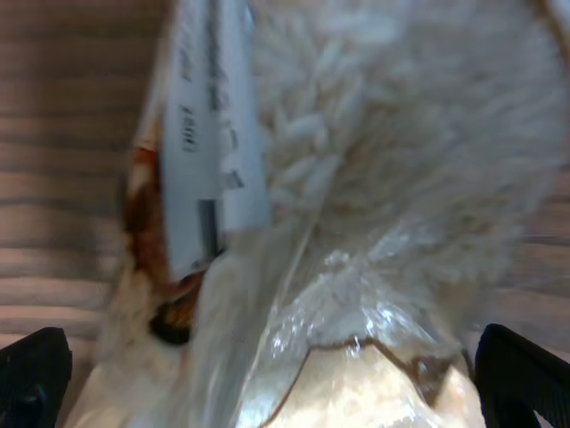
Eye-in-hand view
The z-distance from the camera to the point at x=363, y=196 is 10 cm.
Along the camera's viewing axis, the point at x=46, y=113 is 10 cm out.
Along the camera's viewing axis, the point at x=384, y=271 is 11 cm out.
